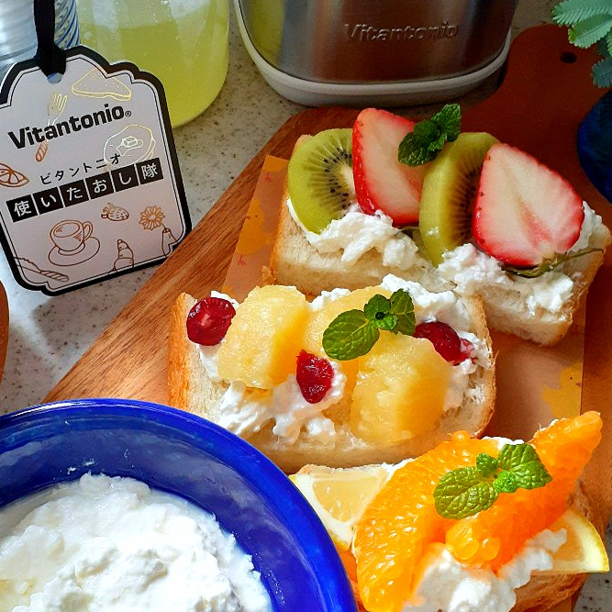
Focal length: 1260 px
Width-wise, the orange segment near <406, 525> comes in at 2.5cm.
Measured along its longest side, the open-faced sandwich near <439, 221> is about 12.2cm.
The real-world width of the open-faced sandwich near <439, 221> is close to 6.9cm.
As for the open-faced sandwich near <439, 221> and the orange segment near <406, 525>, the farther away is the open-faced sandwich.
At its longest, the orange segment near <406, 525> measures roughly 6.1cm.
Taking depth into account, the slice of white bread near <495, 298> and the orange segment near <406, 525> are 12.0cm apart.
